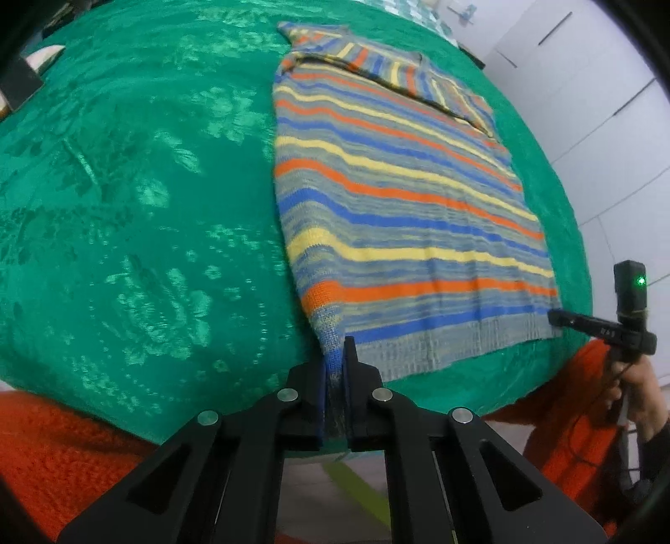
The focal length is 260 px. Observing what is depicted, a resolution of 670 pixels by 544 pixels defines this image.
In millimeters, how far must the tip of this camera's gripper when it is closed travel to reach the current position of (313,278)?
36

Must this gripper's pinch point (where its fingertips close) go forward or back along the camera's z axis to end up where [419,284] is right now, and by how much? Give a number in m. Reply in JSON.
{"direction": "forward", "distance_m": 0.039}

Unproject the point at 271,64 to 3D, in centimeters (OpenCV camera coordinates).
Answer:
(-6.5, -23.9, 21.1)

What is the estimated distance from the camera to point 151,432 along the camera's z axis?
0.299 ft

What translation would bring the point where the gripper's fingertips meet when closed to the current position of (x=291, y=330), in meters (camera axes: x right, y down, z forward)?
(-0.020, -0.007, 0.004)

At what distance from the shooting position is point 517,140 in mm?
419

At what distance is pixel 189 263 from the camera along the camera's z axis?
4.93 inches

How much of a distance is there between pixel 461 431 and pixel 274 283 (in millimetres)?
114

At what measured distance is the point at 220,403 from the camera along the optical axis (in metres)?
0.110

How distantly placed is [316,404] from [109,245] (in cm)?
14.2

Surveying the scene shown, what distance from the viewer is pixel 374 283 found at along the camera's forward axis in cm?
15.9

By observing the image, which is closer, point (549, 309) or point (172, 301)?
point (172, 301)

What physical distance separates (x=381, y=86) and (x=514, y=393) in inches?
15.20

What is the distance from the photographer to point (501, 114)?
44.3 cm

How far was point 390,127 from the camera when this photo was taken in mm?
221

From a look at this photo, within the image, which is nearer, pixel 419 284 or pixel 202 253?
pixel 202 253

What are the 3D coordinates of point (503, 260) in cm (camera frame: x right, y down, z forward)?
(17.1, -1.8, 21.5)

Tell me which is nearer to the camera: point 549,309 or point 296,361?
point 296,361

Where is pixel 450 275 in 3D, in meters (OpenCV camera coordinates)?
(0.091, -0.002, 0.181)

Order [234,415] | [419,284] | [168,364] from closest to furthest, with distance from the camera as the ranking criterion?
[234,415] → [168,364] → [419,284]

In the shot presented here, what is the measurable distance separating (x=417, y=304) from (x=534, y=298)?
0.589ft

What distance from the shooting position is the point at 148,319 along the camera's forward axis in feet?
0.355

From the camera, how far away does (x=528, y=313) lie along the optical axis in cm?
20.9

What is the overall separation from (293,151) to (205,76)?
0.147 m

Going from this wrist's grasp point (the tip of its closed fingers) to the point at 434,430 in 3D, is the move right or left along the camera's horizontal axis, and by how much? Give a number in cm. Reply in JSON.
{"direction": "right", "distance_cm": 3.2}

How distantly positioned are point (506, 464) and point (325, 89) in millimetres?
298

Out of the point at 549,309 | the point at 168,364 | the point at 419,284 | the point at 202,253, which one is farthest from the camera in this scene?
the point at 549,309
